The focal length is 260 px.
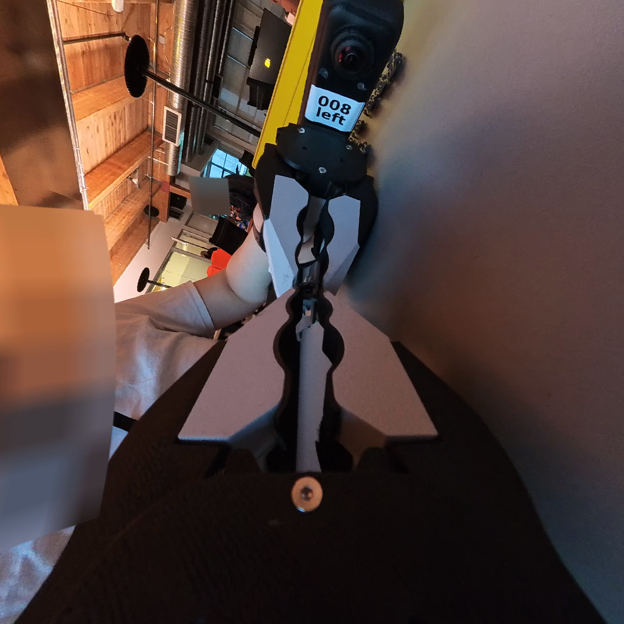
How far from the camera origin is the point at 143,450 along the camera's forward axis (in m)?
0.061

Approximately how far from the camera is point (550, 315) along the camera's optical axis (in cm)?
7.9

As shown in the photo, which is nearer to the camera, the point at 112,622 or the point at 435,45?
the point at 112,622

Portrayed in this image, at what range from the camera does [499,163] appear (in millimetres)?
111

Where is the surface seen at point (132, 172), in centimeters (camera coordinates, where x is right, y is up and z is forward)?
(-333.4, 258.7, 485.2)

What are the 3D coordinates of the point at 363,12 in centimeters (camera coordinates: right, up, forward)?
(2.6, 15.1, 13.2)

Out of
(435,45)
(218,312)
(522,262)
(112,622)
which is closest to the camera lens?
(112,622)

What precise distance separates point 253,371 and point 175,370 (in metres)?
0.322

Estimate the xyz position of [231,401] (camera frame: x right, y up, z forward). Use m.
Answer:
(-0.022, -0.025, 0.073)

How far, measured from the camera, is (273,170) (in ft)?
0.609

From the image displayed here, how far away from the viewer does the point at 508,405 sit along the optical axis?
0.270ft

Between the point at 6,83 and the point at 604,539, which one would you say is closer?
the point at 604,539

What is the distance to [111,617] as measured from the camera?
37 millimetres

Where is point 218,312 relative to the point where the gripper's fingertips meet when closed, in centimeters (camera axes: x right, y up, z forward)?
(-15.9, -1.3, 29.6)

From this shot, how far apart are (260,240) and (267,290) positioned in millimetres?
158

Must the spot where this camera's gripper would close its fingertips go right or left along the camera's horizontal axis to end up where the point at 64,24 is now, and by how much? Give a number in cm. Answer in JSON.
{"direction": "left", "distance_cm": 284.1}

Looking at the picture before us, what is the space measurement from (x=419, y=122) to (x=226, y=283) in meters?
0.354

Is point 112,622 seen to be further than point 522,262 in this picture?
No

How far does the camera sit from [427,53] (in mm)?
202

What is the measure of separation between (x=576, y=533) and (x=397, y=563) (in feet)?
0.176

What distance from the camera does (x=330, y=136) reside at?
21.1cm

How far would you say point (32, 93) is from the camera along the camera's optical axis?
2.389 metres

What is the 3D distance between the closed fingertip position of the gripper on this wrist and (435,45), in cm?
21.1

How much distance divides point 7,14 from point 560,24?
3829 millimetres

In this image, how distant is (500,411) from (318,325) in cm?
17.0

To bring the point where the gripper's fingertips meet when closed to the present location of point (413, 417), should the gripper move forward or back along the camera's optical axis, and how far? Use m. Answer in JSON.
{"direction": "back", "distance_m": 0.085}

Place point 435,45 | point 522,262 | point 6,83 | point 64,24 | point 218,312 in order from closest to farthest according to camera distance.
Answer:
point 522,262 < point 435,45 < point 218,312 < point 6,83 < point 64,24
